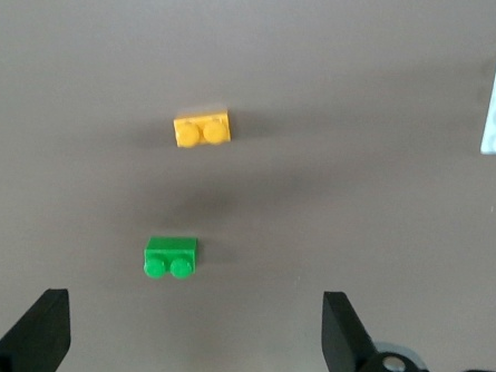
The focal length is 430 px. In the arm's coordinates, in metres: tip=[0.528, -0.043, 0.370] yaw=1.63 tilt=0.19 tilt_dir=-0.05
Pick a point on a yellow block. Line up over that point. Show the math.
Yellow block: pixel (207, 128)
Spot straight below the gripper: (222, 105)
Error right in the picture: about -0.016 m
Error up in the picture: about -0.017 m
Picture right, in the arm's axes = (cos(yaw), sin(yaw)) = (cos(1.63), sin(1.63)) = (-0.059, 0.998)
Picture up, in the arm's axes = (-sin(yaw), cos(yaw)) = (-0.998, -0.059)
Move = error right * picture right + error up * picture up = -0.016 * (-0.059, 0.998) + (-0.017) * (-0.998, -0.059) = (0.018, -0.015) m
Goal = tip + move = (0.528, -0.043) + (0.018, -0.015) = (0.546, -0.058) m
Distance to move = sqrt(0.018^2 + (-0.015)^2) = 0.023 m
Already lined up (within 0.02 m)? 0.023 >= 0.02, so no
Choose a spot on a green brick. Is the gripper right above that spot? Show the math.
Green brick: pixel (168, 255)
Spot straight below the gripper: (222, 105)
Error right in the picture: about -0.071 m
Error up in the picture: about -0.180 m
Picture right, in the arm's axes = (cos(yaw), sin(yaw)) = (cos(1.63), sin(1.63)) = (-0.059, 0.998)
Picture up, in the arm's axes = (-sin(yaw), cos(yaw)) = (-0.998, -0.059)
Move = error right * picture right + error up * picture up = -0.071 * (-0.059, 0.998) + (-0.180) * (-0.998, -0.059) = (0.184, -0.060) m
Goal = tip + move = (0.528, -0.043) + (0.184, -0.060) = (0.712, -0.103) m
Distance to move = sqrt(0.184^2 + (-0.060)^2) = 0.194 m
Lined up (within 0.02 m)? 0.194 >= 0.02, so no
